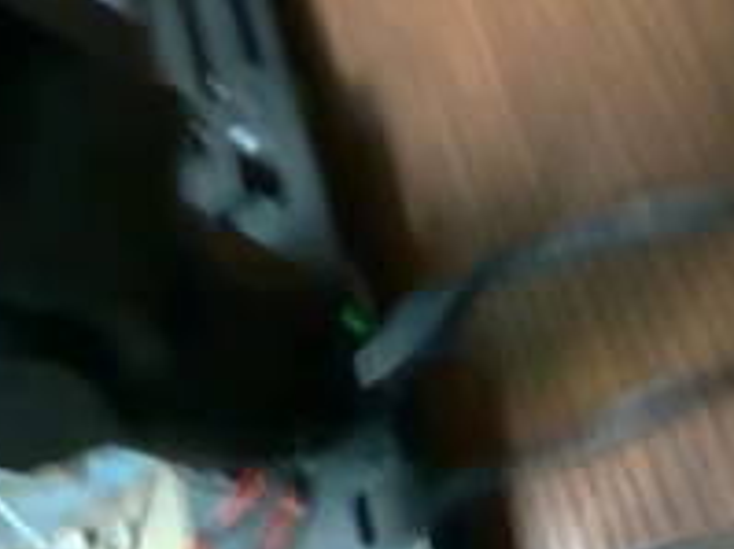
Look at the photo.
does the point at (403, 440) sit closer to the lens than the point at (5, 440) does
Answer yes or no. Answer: no
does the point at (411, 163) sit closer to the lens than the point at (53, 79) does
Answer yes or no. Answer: no
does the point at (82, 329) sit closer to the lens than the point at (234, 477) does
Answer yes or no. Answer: yes
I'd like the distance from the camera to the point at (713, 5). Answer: about 32.6 centimetres
